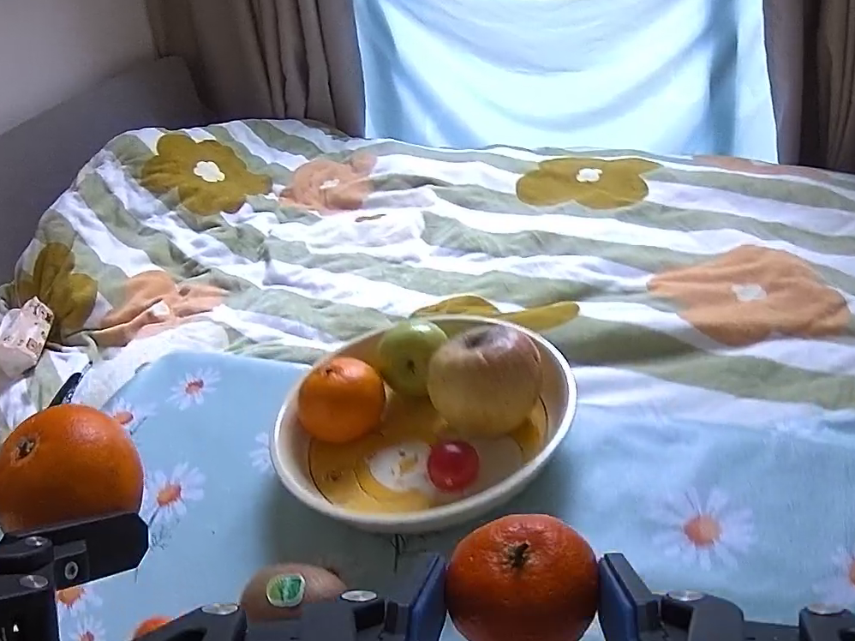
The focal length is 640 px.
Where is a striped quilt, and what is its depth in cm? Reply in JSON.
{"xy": [724, 290], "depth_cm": 86.9}
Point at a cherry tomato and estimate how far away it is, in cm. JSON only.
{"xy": [453, 464], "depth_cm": 37.4}
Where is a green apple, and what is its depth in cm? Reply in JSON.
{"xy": [410, 344], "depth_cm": 43.5}
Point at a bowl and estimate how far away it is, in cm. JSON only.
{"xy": [291, 448], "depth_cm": 40.6}
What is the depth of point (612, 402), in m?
0.72
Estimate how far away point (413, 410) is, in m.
0.45
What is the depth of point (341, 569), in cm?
35.8
